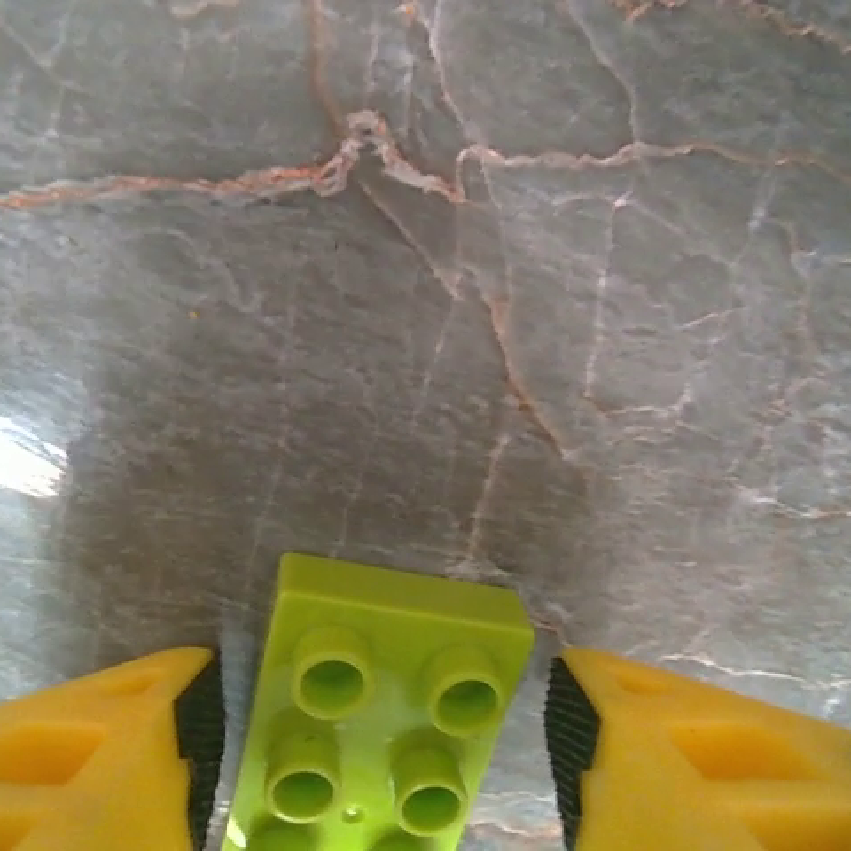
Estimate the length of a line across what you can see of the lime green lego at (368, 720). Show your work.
Real span ≈ 3.2 cm
Opposite edges: (254, 696), (492, 746)
Apparent span = √((492 - 254)² + (746 - 696)²) = 243 px
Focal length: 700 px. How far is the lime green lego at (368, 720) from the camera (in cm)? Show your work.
Depth = focal length × real span / apparent span = 700 × 3.2 / 243 = 9.2 cm
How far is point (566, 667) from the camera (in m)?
0.085
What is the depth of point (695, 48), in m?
0.072
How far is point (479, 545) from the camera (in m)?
0.089
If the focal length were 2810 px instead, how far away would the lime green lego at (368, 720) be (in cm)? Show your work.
Depth = focal length × real span / apparent span = 2810 × 3.2 / 243 = 37.0 cm
